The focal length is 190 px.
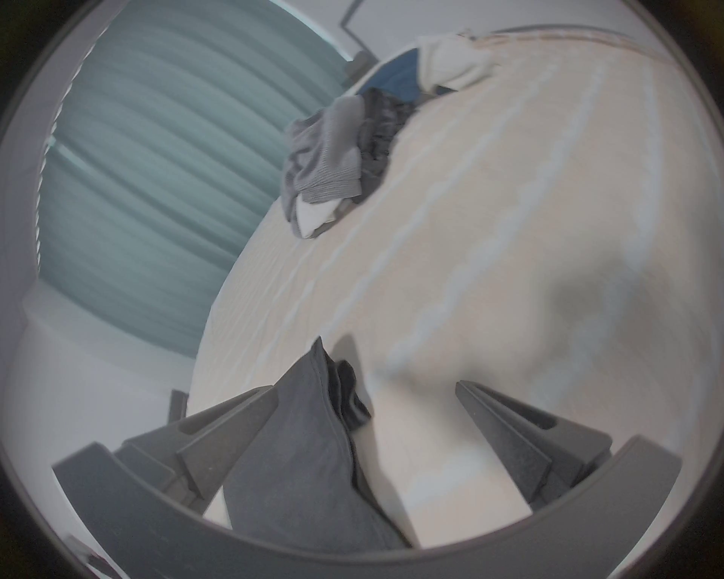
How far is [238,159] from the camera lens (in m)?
1.041

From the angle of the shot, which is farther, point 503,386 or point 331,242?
point 331,242

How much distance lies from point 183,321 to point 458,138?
98.34 inches

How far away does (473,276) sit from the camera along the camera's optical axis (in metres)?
0.109

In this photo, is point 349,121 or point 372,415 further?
point 349,121

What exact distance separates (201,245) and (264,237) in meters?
1.116

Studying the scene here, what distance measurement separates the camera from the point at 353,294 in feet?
0.591

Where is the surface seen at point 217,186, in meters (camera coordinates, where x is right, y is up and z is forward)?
(-1.027, 0.739, 1.088)

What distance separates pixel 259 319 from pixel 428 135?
399 mm

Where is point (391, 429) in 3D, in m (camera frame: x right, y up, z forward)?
(0.018, -0.085, 0.103)

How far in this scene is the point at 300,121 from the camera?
235 millimetres

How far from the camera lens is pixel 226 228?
4.267 ft

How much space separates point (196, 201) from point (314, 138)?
1.500m

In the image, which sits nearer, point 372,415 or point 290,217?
point 372,415

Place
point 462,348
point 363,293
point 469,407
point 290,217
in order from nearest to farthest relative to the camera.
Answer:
point 469,407 < point 462,348 < point 363,293 < point 290,217

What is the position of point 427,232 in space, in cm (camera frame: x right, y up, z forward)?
(5.3, 4.7, 14.9)

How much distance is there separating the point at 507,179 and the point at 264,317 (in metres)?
0.372

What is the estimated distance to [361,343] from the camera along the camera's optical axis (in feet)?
0.488

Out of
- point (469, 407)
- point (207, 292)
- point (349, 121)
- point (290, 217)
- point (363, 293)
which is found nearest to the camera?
point (469, 407)

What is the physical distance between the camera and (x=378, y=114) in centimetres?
25.5

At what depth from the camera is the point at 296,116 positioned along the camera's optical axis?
0.998m

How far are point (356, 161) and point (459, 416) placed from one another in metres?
0.265

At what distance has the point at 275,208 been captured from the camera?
0.855 m
